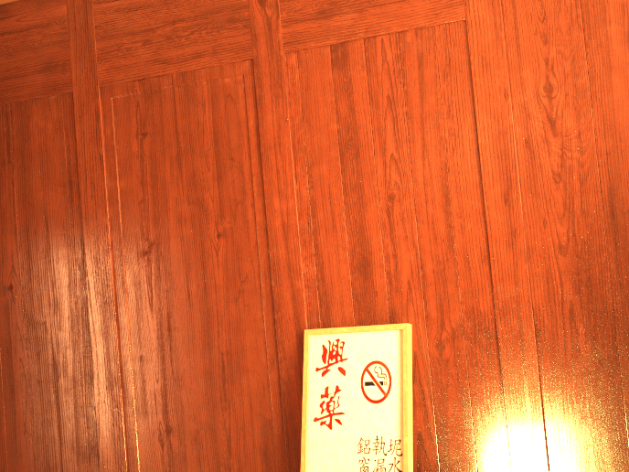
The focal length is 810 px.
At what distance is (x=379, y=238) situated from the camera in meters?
2.81

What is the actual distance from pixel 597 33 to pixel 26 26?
2286 mm

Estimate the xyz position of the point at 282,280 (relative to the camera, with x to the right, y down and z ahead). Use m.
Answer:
(-0.11, 0.16, 2.96)

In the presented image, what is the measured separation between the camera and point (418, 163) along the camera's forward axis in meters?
2.76

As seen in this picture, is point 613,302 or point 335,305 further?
point 335,305

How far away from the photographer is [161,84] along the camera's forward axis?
3180 mm

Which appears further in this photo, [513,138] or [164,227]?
[164,227]

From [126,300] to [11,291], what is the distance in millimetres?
554

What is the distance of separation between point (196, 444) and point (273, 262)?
2.48 ft

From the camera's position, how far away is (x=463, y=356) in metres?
2.69

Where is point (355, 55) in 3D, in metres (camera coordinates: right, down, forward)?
(0.14, -0.64, 2.85)

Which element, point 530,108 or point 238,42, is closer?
point 530,108

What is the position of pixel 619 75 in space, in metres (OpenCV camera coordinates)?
(0.97, -0.51, 2.48)

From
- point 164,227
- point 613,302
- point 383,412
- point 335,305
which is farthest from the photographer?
point 164,227

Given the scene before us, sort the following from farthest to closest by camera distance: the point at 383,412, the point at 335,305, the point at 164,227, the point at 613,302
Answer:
the point at 164,227 → the point at 335,305 → the point at 383,412 → the point at 613,302

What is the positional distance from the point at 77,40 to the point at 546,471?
241cm

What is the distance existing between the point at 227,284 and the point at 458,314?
889mm

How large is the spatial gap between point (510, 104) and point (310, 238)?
852 mm

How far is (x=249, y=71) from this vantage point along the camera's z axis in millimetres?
3026

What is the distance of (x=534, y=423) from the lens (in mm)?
2584

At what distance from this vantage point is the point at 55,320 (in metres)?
3.38

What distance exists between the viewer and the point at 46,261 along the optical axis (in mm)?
3396

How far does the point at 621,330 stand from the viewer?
248 cm
